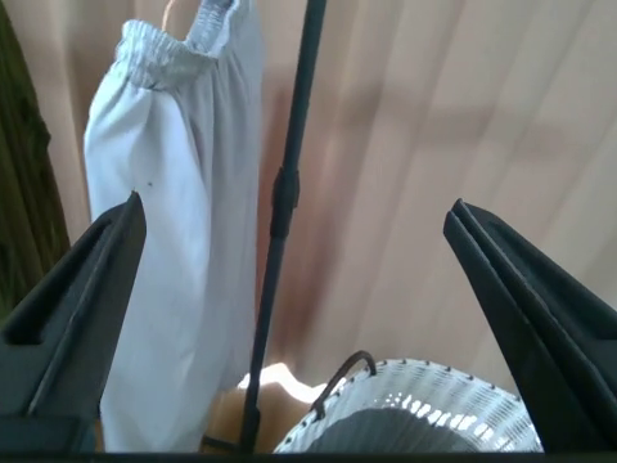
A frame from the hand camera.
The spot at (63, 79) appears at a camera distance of 0.691 meters.
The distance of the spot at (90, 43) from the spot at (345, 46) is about 0.424 meters.
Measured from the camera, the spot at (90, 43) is 0.659 meters away.
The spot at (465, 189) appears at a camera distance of 0.820 meters.
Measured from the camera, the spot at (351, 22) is 0.682 meters away.
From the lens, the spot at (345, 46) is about 0.707 meters away.
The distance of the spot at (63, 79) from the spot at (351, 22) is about 0.501 meters.
